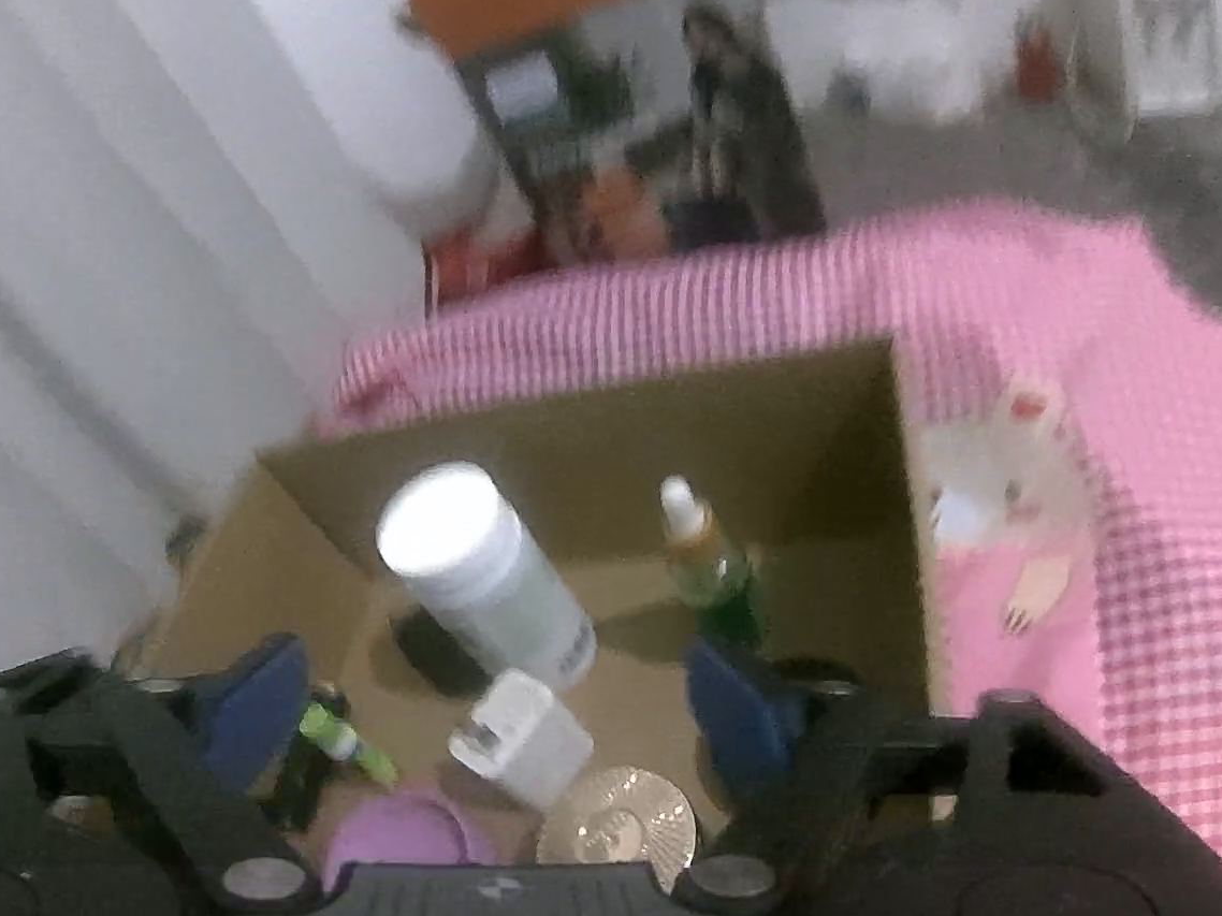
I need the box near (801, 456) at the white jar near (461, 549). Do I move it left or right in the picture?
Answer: left
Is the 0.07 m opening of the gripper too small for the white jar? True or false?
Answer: False
